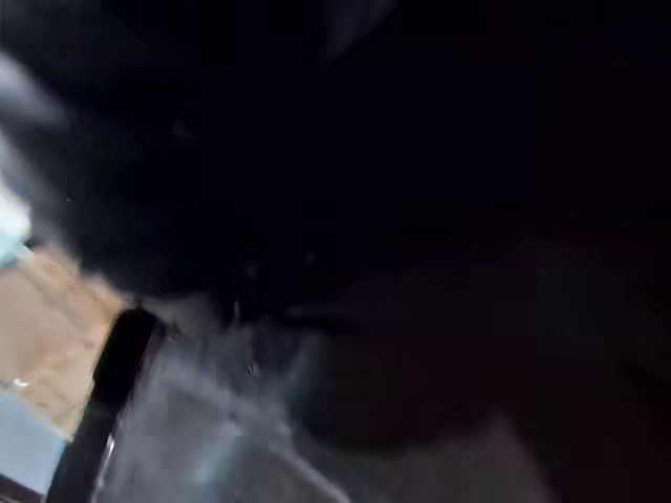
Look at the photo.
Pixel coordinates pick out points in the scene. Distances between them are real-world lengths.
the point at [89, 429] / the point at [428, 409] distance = 0.09 m.
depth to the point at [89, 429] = 0.09 m.
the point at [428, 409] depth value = 0.07 m.
